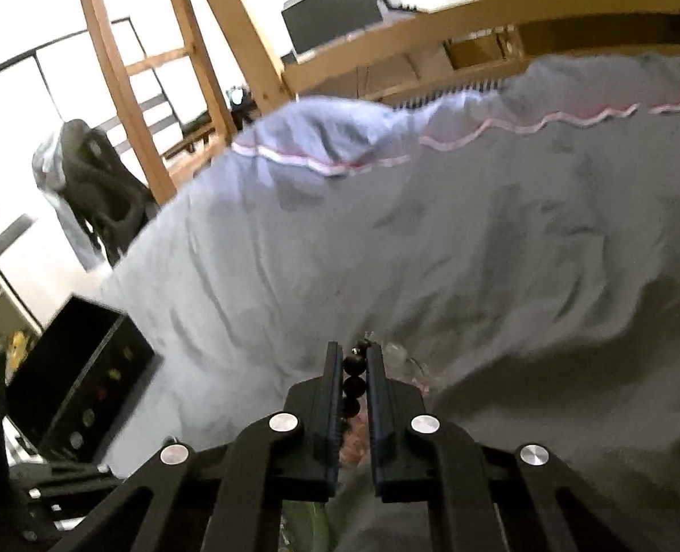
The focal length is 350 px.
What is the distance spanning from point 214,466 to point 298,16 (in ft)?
6.777

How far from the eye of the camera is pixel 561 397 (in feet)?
0.411

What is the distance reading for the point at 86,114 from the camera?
1.733 metres

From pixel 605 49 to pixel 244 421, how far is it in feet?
2.793

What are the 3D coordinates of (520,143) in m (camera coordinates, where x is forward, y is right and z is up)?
(0.296, 0.176, 0.131)

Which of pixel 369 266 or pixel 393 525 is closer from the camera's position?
pixel 393 525

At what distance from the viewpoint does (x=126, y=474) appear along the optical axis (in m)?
0.211

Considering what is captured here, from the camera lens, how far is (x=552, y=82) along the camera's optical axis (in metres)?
0.344

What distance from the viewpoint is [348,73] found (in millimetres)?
696

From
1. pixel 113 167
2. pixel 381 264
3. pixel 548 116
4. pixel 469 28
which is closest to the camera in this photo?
pixel 381 264

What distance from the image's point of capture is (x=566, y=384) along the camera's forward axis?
0.126m

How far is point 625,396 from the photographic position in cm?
10.9

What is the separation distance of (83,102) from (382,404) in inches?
104.99

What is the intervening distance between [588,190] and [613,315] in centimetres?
12.0

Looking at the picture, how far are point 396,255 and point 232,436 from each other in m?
0.175

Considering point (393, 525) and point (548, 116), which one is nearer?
point (393, 525)

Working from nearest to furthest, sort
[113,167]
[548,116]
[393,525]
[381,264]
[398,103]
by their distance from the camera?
[393,525], [381,264], [548,116], [398,103], [113,167]

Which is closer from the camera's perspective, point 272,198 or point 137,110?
point 272,198

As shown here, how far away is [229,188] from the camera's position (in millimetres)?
462

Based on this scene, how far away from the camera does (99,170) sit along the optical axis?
1.156 metres

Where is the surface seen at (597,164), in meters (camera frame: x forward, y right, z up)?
(0.224, 0.212, 0.093)

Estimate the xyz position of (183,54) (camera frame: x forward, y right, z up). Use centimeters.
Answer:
(67.1, -38.7, 53.4)

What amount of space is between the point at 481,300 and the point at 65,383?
0.449 meters
